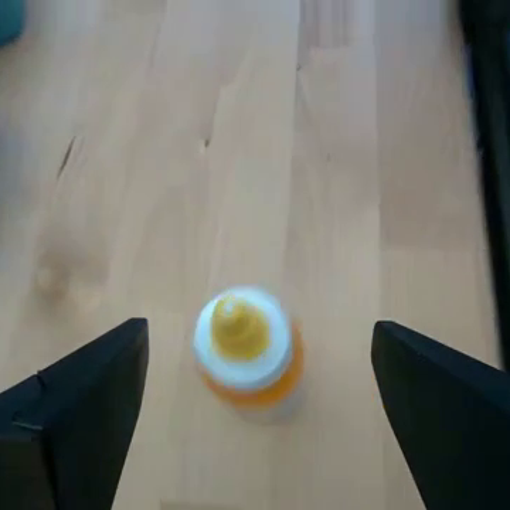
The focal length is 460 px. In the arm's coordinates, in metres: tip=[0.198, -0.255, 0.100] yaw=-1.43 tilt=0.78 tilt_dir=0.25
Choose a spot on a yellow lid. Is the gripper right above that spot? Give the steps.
Yellow lid: pixel (238, 320)
Going straight down, the gripper lands at: (260, 351)
Gap right in the image ≈ -0.005 m
Gap up in the image ≈ 0.008 m
Image right, in the arm's axes = (cos(yaw), sin(yaw)) = (cos(-1.43), sin(-1.43)) = (0.140, -0.990)
Image up, in the arm's axes = (-sin(yaw), cos(yaw)) = (0.990, 0.140)
Move = gap right · image right + gap up · image up = -0.005 · (0.140, -0.990) + 0.008 · (0.990, 0.140) = (0.007, 0.006) m
Target = tip + move = (0.198, -0.255) + (0.007, 0.006) = (0.205, -0.249) m
Length of the move = √(0.007² + 0.006²) = 0.009 m
Lined up (within 0.02 m)? 0.009 < 0.02, so yes
